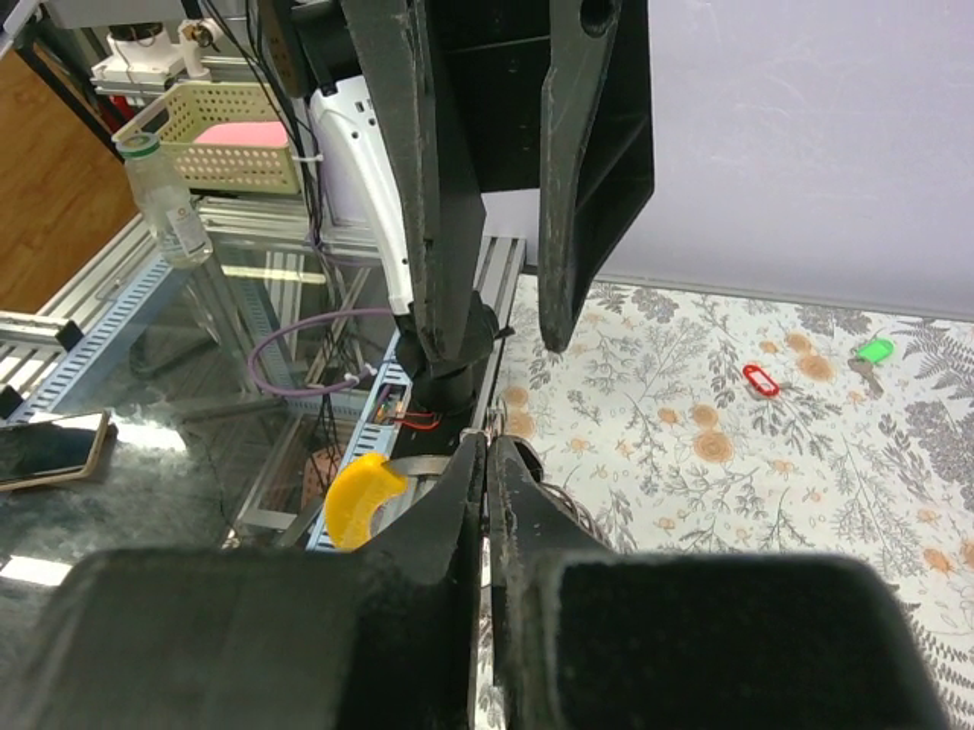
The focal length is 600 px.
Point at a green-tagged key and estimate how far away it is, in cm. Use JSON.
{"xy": [874, 350], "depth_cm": 69.3}
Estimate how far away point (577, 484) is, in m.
0.577
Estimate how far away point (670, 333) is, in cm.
71.7
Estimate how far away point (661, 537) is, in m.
0.539
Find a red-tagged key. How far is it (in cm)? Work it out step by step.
Pixel: (758, 379)
Edge pixels: (746, 366), (775, 395)
Size in pixels = sqrt((775 - 746)**2 + (395 - 366)**2) = 41 px
True size ~ 4.5 cm
Distance = focal length * true size / size in pixels = 600 * 4.5 / 41 = 65.9 cm
